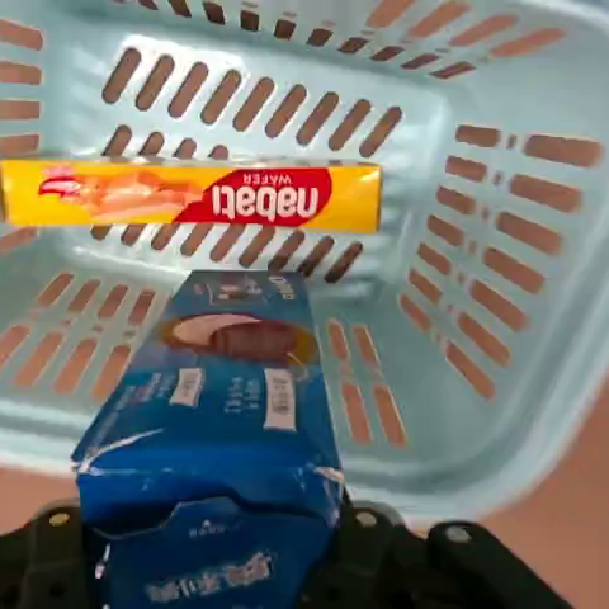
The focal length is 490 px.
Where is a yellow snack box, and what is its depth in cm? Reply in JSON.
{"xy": [47, 193], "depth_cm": 25.1}
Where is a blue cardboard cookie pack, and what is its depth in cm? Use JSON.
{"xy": [208, 462], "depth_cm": 10.0}
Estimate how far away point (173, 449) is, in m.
0.100
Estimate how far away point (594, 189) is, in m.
0.197
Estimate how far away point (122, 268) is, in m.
0.364
